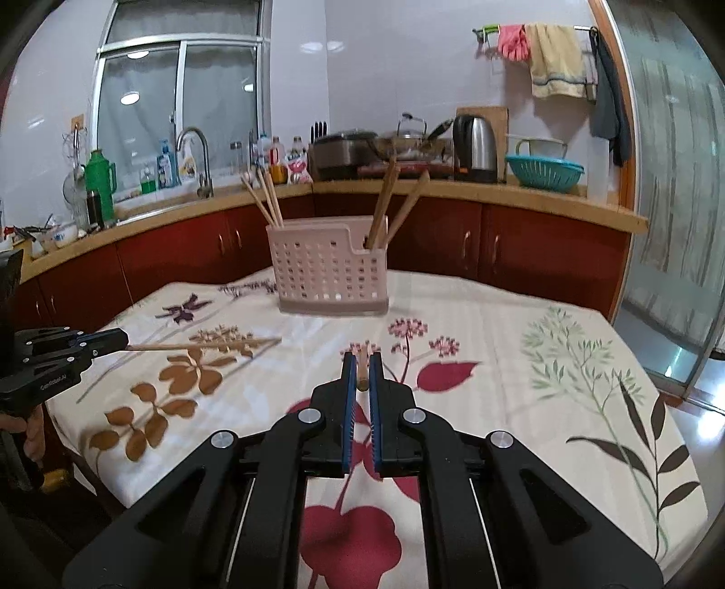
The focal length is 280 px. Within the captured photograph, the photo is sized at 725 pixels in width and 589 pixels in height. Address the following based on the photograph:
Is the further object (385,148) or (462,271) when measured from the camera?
(385,148)

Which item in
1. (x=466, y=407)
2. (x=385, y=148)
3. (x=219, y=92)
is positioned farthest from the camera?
(x=219, y=92)

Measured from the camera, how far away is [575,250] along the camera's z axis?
1.610 feet

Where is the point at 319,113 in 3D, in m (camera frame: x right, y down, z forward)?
(-0.294, -1.194, 1.580)

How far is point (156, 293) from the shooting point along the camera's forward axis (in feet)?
1.903

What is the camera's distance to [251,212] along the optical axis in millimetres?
935

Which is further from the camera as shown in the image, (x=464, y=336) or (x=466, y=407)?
(x=464, y=336)

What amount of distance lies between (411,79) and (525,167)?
2.827 feet

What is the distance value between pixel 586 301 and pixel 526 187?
49.4cm

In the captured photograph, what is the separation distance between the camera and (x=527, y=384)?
0.891 ft

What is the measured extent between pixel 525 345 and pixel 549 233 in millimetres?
345

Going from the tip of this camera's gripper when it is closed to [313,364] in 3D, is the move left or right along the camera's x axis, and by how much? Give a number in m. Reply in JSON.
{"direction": "left", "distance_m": 0.064}

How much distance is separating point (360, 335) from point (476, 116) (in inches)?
30.45

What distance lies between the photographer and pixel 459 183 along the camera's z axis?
0.655m

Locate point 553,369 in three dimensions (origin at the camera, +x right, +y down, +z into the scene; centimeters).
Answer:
(24.3, 9.8, 28.7)

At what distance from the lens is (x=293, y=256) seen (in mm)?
420

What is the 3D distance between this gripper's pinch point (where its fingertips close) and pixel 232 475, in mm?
84

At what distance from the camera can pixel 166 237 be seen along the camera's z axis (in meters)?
0.727

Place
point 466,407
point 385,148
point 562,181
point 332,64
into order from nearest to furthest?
point 466,407 < point 562,181 < point 385,148 < point 332,64

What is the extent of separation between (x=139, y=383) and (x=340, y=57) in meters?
2.024

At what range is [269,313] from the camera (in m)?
0.469

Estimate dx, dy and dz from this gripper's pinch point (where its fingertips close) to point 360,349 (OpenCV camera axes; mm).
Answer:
(-4, 39, 237)

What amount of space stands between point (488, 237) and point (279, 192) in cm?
76.2

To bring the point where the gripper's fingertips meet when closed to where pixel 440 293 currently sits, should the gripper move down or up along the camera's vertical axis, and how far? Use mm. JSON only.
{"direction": "up", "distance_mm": 34}

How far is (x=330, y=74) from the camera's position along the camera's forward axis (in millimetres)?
1497

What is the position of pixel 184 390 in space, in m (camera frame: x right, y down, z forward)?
(-0.225, 0.124, 0.284)
